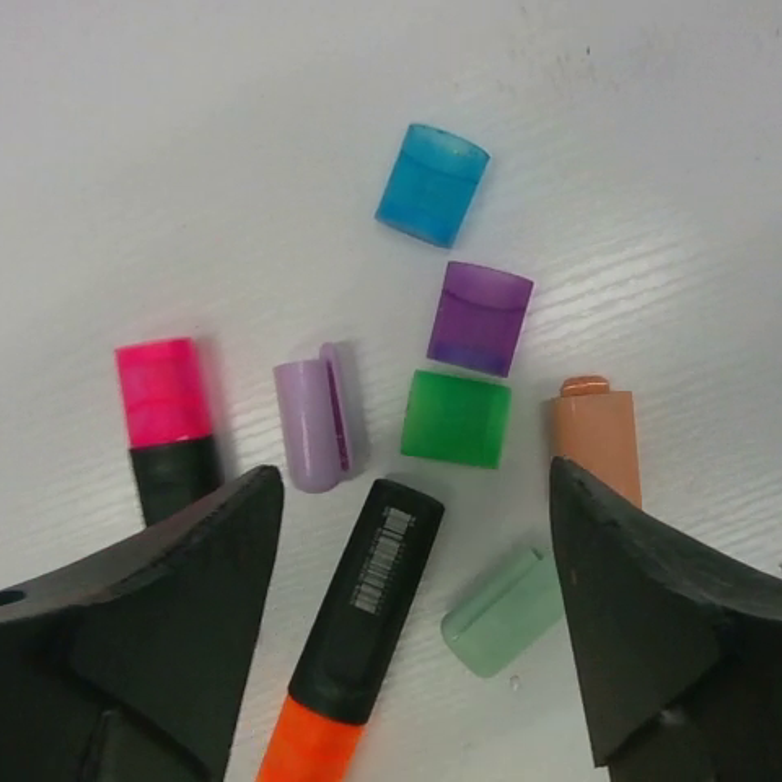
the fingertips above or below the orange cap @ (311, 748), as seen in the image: above
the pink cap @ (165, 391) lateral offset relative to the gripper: left by 0.078 m
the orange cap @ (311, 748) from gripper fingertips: 0.106 m
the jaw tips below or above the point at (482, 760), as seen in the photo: above
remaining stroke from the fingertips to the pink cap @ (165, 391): 0.047 m
